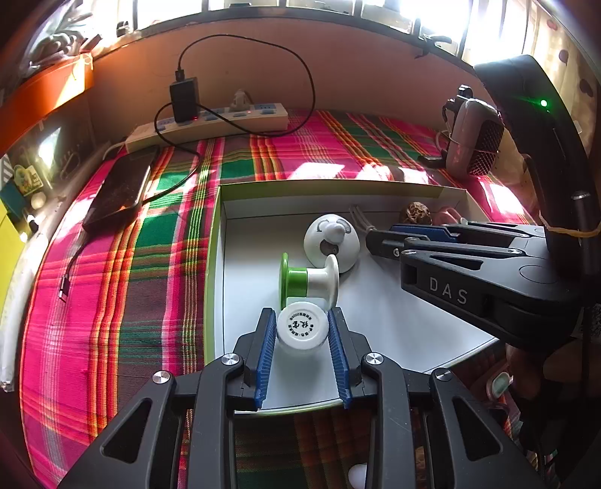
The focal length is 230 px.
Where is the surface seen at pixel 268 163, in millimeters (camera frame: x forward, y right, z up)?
(238, -35, 101)

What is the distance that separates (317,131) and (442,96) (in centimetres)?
37.1

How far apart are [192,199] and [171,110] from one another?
0.271 m

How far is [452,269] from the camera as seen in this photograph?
7.1 centimetres

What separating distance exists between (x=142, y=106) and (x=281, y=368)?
0.488 meters

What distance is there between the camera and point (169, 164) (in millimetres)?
240

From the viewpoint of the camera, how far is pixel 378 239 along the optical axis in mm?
155

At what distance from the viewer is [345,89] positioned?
1.210ft

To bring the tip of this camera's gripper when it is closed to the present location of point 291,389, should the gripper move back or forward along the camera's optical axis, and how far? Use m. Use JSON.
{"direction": "back", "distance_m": 0.020}

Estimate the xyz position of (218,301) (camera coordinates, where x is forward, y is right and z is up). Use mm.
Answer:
(126, -48, -26)

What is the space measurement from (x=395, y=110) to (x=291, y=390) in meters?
0.544

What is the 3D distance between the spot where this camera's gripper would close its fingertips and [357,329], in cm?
3.7

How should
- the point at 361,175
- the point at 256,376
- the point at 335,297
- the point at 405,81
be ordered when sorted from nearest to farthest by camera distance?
the point at 256,376 < the point at 335,297 < the point at 361,175 < the point at 405,81

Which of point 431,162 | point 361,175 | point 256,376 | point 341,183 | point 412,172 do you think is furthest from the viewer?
point 431,162

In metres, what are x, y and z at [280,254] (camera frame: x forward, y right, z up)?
(0.164, -0.014, 0.001)

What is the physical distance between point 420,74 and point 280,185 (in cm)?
47.0

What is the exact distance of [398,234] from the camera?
0.136m

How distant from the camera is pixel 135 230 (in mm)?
170

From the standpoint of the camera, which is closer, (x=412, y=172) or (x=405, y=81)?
(x=412, y=172)

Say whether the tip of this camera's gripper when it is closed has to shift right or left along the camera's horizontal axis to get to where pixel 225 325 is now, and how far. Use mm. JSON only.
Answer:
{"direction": "left", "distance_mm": 45}

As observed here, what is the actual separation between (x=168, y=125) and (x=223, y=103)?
0.434 feet

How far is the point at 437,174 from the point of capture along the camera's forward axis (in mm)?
281

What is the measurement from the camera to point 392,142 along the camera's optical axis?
0.328 m

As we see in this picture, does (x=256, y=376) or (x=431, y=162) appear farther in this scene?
(x=431, y=162)

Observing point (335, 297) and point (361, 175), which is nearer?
point (335, 297)

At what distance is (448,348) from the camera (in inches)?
5.02

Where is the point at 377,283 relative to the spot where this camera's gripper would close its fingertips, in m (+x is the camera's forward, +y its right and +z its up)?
(0.026, 0.055, 0.015)
